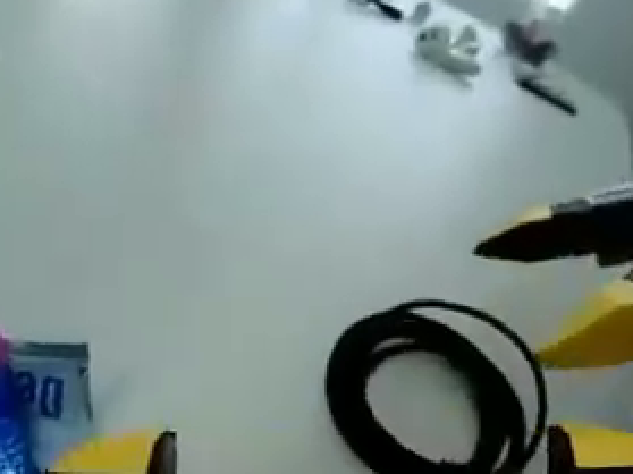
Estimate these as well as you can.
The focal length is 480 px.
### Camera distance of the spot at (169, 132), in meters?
~0.334 m.

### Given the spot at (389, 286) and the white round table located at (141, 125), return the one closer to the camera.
The spot at (389, 286).

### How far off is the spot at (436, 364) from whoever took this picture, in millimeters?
~247 mm.

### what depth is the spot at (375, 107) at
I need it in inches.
~19.5 in.

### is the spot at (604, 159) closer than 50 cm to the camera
No.

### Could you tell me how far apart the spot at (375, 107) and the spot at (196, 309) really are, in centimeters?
~34.1 cm.

